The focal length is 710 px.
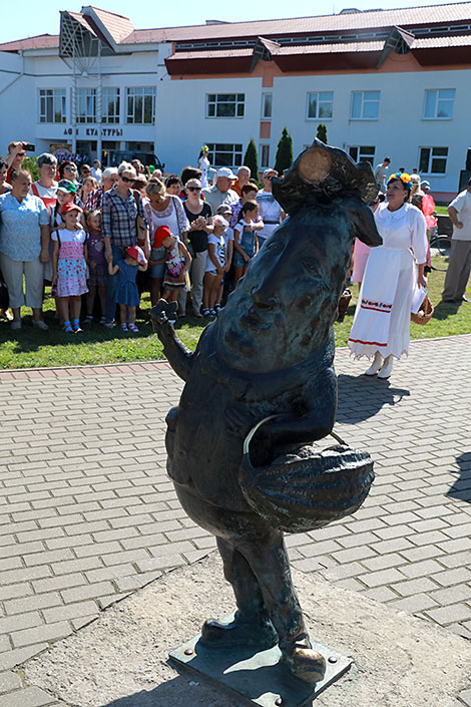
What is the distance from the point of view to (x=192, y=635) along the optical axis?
3.28 meters

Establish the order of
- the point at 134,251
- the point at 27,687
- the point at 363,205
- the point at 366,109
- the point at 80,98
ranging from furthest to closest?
1. the point at 80,98
2. the point at 366,109
3. the point at 134,251
4. the point at 27,687
5. the point at 363,205

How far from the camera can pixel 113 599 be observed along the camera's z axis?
361 centimetres

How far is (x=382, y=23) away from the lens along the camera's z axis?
137ft

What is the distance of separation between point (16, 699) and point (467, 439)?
4755 millimetres

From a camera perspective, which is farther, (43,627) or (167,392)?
(167,392)

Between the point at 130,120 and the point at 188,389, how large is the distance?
4932 centimetres

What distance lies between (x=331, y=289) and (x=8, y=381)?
5.54 metres

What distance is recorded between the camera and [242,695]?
2771 mm

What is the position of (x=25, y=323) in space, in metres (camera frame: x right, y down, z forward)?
(-2.83, -0.40, 9.51)

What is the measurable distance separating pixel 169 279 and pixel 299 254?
291 inches

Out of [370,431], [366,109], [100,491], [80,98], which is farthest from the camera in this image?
[80,98]

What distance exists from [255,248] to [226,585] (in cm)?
780

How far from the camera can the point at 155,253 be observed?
382 inches

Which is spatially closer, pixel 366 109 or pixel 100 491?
pixel 100 491

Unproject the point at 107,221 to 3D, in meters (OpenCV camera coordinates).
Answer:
(-1.64, -1.69, 9.05)

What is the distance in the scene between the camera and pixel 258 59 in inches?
1677

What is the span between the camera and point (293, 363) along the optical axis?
8.12 ft

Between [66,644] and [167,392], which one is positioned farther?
[167,392]

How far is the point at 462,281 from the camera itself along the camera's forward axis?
13.7m

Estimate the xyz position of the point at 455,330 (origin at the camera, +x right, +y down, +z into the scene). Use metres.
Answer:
(3.52, -0.37, 11.30)

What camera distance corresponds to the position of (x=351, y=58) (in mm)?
39406

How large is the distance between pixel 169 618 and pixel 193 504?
3.42 ft
